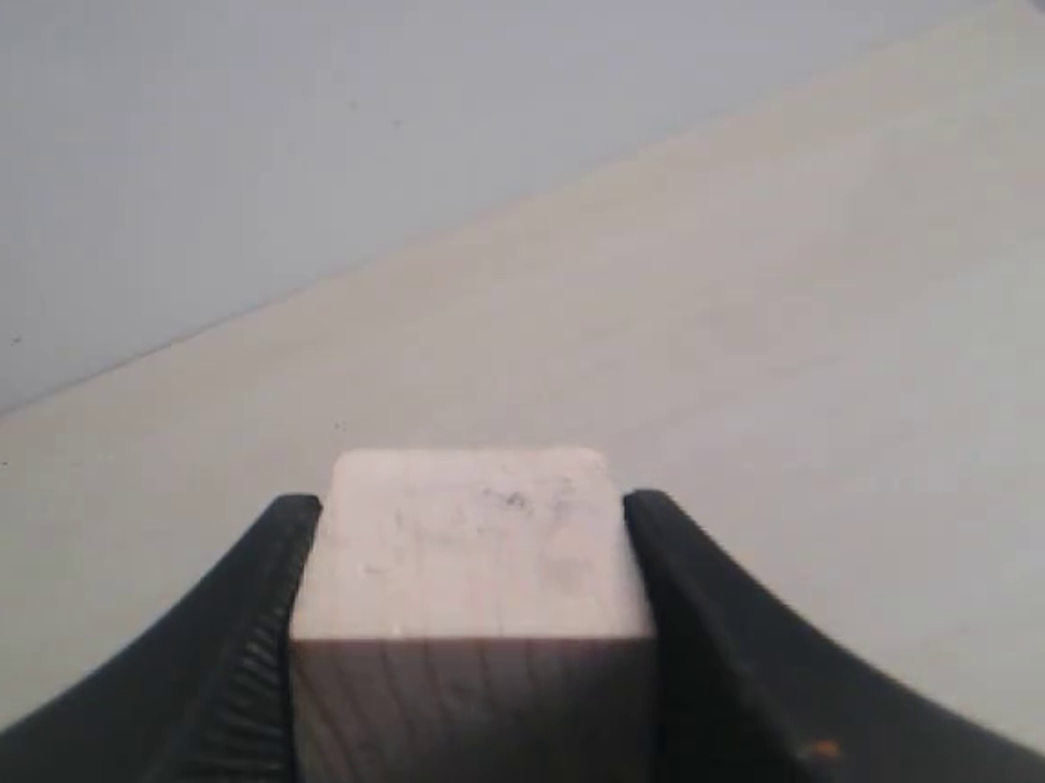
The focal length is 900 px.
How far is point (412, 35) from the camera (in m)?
0.38
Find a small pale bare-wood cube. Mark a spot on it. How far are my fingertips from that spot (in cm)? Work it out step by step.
Where the fingertips would meet: pixel (471, 562), depth ≈ 12.0 cm
Small pale bare-wood cube: pixel (472, 629), depth ≈ 8.4 cm
Ahead = object depth - fingertip depth = 8.4 - 12.0 = -3.6 cm
Right of the fingertips ≈ 0.0 cm
Down from the fingertips ≈ -0.4 cm
Distance = sqrt(ahead^2 + right^2 + down^2) = sqrt((-3.6)^2 + 0.0^2 + (-0.4)^2) = 3.6 cm
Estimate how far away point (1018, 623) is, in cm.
31.4
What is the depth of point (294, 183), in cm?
41.2
